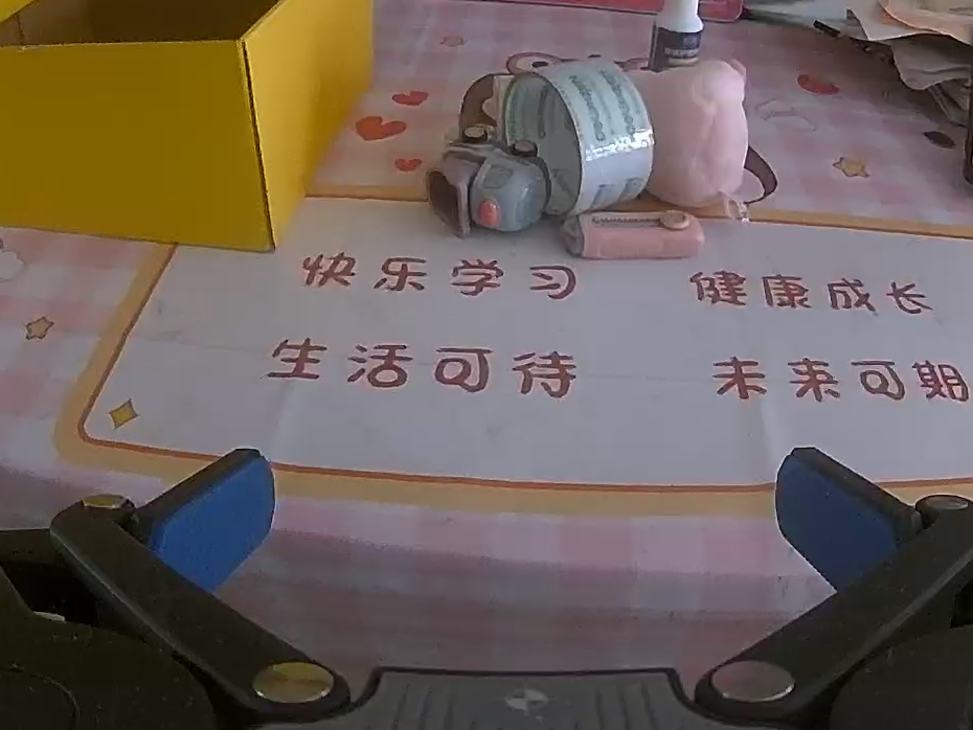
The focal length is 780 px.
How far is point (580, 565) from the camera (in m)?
0.267
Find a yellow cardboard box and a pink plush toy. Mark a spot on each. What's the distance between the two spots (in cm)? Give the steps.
Yellow cardboard box: pixel (137, 90), depth ≈ 33.2 cm
Pink plush toy: pixel (701, 132), depth ≈ 40.4 cm
Gap across the image ≈ 27.8 cm
Depth gap = 40.4 - 33.2 = 7.2 cm
Total distance = sqrt(gap across the image^2 + depth gap^2) = sqrt(27.8^2 + 7.2^2) = 28.7 cm
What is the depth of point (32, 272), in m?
0.370
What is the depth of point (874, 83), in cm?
62.7
